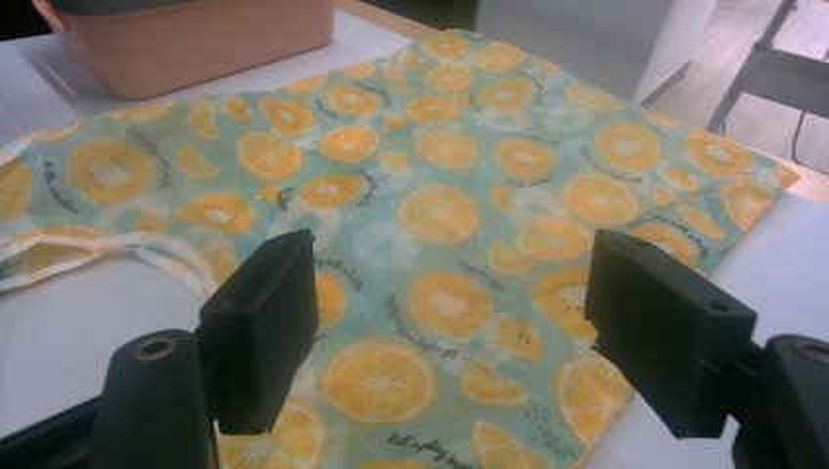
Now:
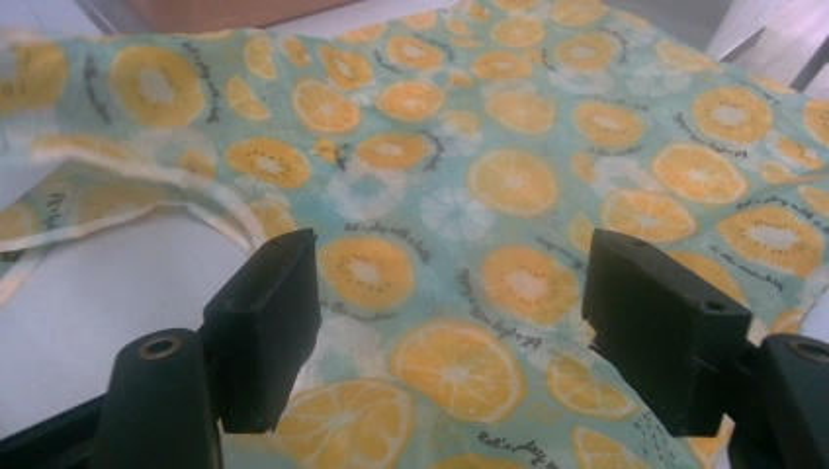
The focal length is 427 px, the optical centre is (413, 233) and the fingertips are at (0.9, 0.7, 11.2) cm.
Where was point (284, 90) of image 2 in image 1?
[228, 146]
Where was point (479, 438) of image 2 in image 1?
[389, 441]
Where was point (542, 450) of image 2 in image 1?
[444, 448]
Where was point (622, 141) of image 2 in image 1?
[536, 173]
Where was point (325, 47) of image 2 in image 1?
[268, 100]
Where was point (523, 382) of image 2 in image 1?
[438, 385]
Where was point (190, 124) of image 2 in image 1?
[144, 193]
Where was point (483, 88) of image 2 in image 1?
[415, 130]
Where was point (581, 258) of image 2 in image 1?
[498, 279]
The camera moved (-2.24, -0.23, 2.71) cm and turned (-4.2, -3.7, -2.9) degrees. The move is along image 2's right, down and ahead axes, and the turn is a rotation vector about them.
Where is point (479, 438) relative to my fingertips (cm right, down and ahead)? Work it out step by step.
Same point in image 1: (389, 441)
Lens distortion: small
Without the rotation = (389, 441) rotated by (4.2, 3.7, 2.9) degrees = (408, 402)
Parallax in x = 408 − 479 = -71 px
Pixels from centre = 408 − 413 = -5 px
Depth = (focal length × move right − pixels from centre × move ahead) / parallax = (427 × (-2.24) − (-5) × 2.71) / (-71) = (-956.48 − (-13.55)) / (-71) = -942.93 / (-71) = 13.3 cm
Right of the camera = (x − centre x) × depth / focal length = (479 − 413) × 13.3 / 427 = 2.1 cm
Down from the camera = (y − centre y) × depth / focal length = (438 − 233) × 13.3 / 427 = 6.4 cm
Offset = (right, down, depth) − fingertips = (2.1, 6.4, 13.3) − (0.9, 0.7, 11.2) = (1.2, 5.7, 2.1) cm
Is that point where the fingertips would close? no
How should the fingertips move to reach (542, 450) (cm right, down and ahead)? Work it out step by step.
Same point in image 1: (444, 448)
Lens distortion: small
Without the rotation = (444, 448) rotated by (4.2, 3.7, 2.9) degrees = (461, 413)
Parallax in x = 461 − 542 = -81 px
Pixels from centre = 461 − 413 = 48 px
Depth = (focal length × move right − pixels from centre × move ahead) / parallax = (427 × (-2.24) − 48 × 2.71) / (-81) = (-956.48 − 130.08) / (-81) = -1086.56 / (-81) = 13.4 cm
Right of the camera = (x − centre x) × depth / focal length = (542 − 413) × 13.4 / 427 = 4.0 cm
Down from the camera = (y − centre y) × depth / focal length = (450 − 233) × 13.4 / 427 = 6.8 cm
Offset = (right, down, depth) − fingertips = (4.0, 6.8, 13.4) − (0.9, 0.7, 11.2) = (3.1, 6.1, 2.2) cm
Is that point where the fingertips would close? no
